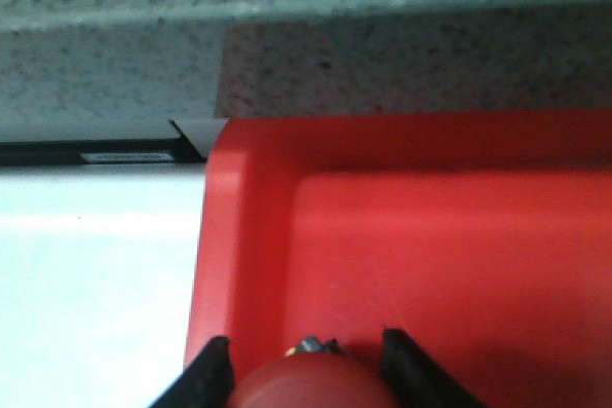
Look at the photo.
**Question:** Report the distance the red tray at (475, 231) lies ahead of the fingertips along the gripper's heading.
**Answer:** Around 71 millimetres

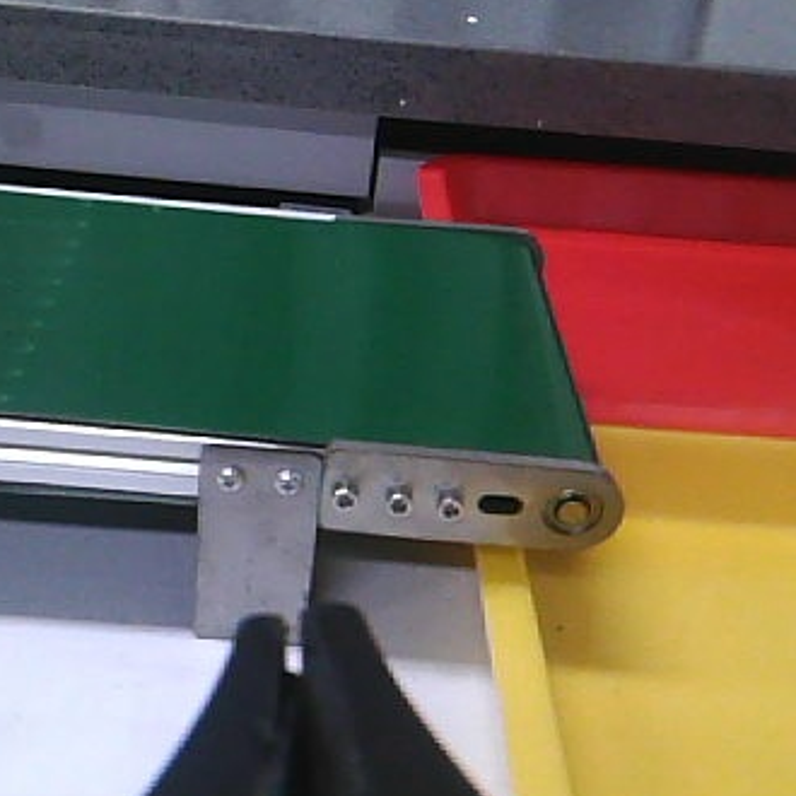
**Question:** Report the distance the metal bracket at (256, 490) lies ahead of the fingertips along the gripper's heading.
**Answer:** Around 194 millimetres

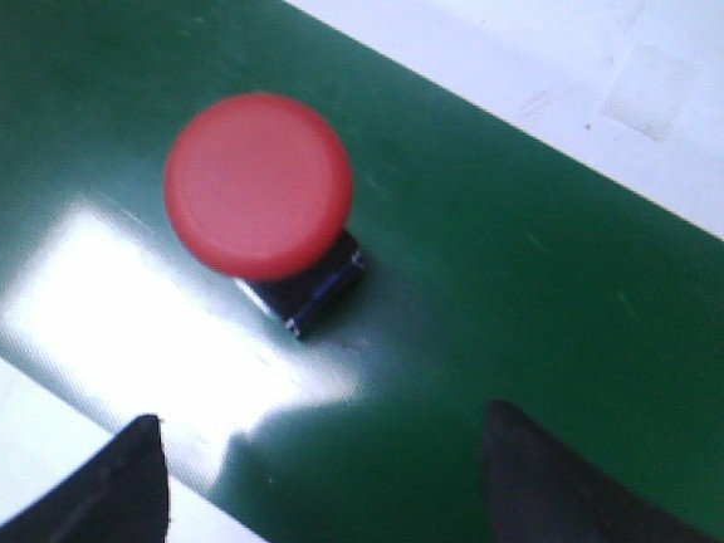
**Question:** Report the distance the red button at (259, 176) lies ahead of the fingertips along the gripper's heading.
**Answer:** Around 18 millimetres

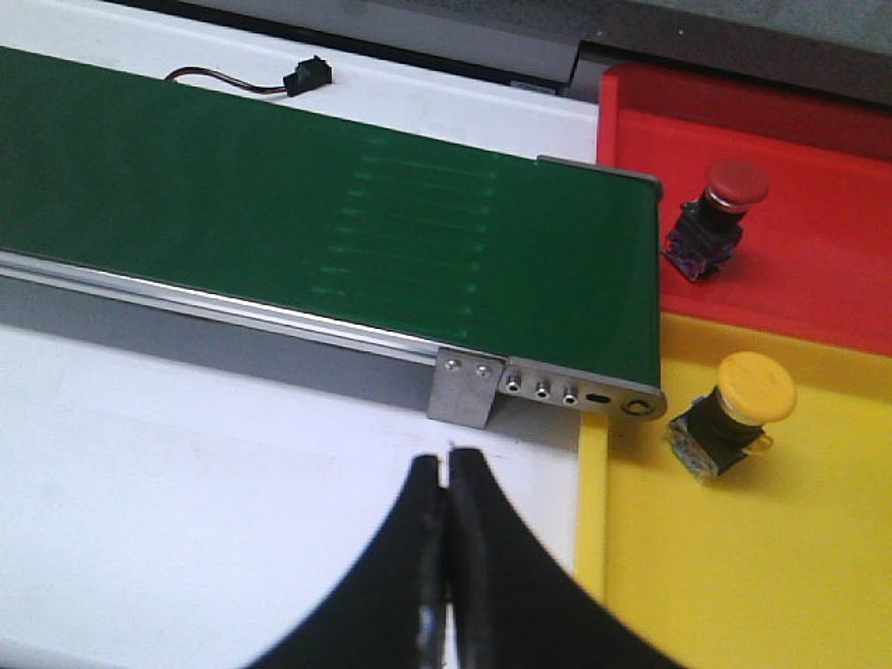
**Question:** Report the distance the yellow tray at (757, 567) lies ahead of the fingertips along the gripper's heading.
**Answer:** Around 189 millimetres

